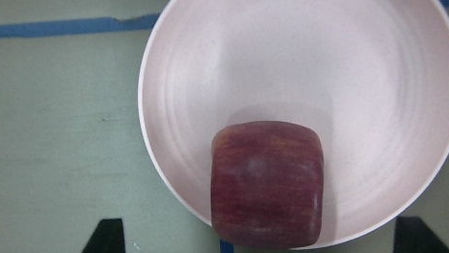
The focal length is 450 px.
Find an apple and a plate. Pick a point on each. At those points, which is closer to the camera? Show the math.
Apple: pixel (266, 189), depth ≈ 23.4 cm
Plate: pixel (312, 31), depth ≈ 28.4 cm
Comparison: 23.4 < 28.4
Answer: apple
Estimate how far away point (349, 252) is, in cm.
33.0
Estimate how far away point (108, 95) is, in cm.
30.2
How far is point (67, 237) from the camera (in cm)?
33.1
